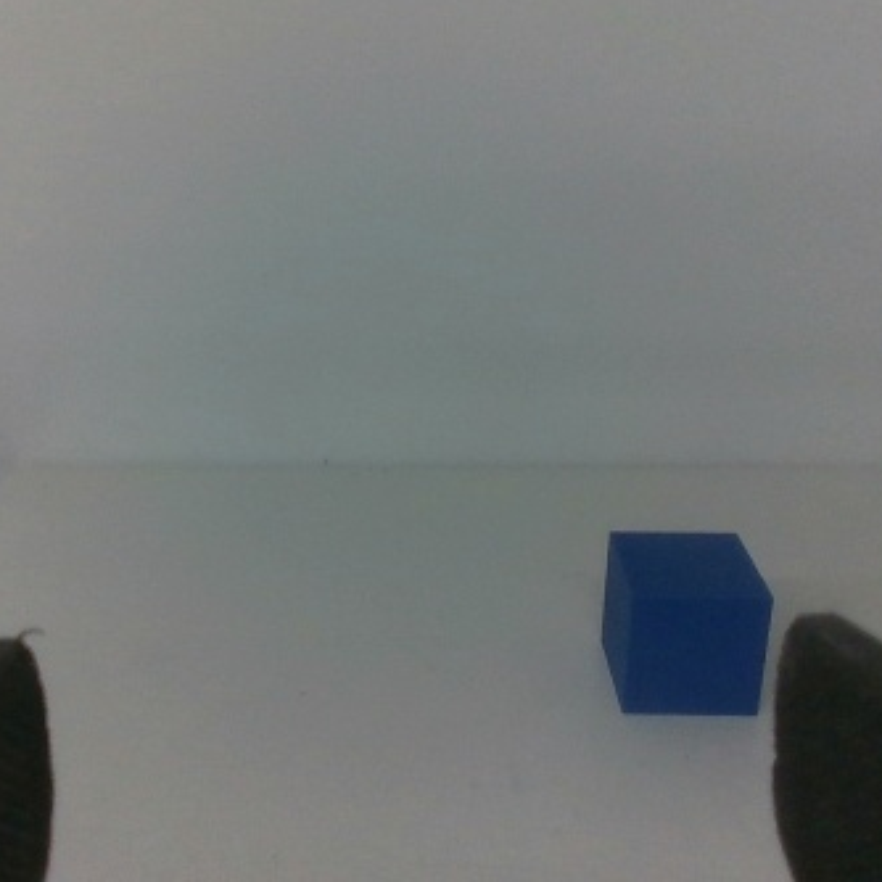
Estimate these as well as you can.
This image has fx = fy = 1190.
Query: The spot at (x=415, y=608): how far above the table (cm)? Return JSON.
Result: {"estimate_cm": 0.0}
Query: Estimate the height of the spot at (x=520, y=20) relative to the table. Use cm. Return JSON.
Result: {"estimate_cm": 23.1}
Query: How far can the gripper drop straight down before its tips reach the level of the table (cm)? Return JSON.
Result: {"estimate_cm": 20.6}
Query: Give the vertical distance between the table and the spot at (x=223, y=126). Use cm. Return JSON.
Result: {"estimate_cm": 18.1}
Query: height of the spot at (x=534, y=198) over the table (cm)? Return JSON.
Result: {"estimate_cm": 14.6}
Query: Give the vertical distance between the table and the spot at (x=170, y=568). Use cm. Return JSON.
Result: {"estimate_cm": 0.0}
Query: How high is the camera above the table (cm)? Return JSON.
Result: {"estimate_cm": 28.1}
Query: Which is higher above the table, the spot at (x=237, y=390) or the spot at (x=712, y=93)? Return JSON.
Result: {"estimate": "spot at (x=712, y=93)"}
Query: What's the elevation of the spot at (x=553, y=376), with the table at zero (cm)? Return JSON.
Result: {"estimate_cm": 5.0}
